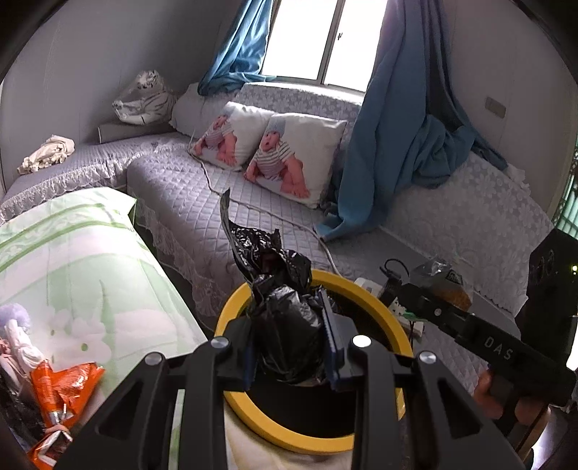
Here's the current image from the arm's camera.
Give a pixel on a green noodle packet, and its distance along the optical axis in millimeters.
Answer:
no green noodle packet visible
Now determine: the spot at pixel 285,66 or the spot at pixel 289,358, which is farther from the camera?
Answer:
the spot at pixel 285,66
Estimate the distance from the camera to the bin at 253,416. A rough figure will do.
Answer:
157 millimeters
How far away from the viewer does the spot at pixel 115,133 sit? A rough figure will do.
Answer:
1196 millimeters
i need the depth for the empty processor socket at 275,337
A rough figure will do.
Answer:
empty processor socket not found
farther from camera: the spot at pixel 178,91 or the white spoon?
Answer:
can't see any white spoon
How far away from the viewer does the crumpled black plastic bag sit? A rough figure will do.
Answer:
88 millimeters
